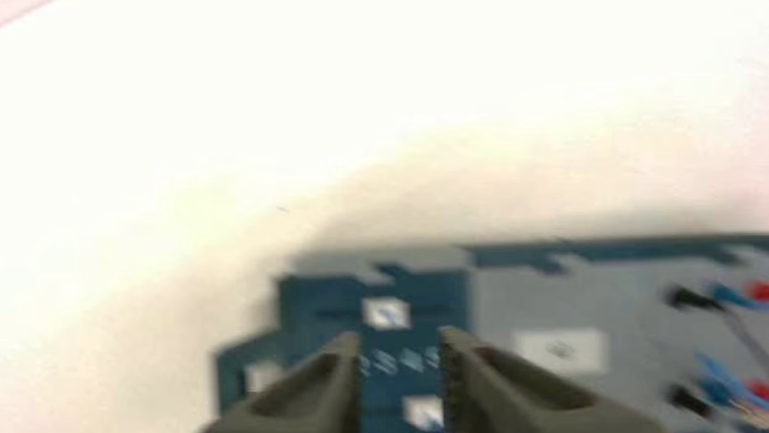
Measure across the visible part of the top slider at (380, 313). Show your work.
Real size ≈ 2.6 cm
Opposite edges: (362, 313), (410, 313)
Apparent size = 410 - 362 = 48 px
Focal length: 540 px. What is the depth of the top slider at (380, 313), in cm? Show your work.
Depth = focal length · real size / apparent size = 540 · 2.6 / 48 = 29.2 cm
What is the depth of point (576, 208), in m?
0.387
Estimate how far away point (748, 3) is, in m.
0.380
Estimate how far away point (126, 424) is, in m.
0.396
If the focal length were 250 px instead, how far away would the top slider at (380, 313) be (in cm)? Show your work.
Depth = focal length · real size / apparent size = 250 · 2.6 / 48 = 13.5 cm
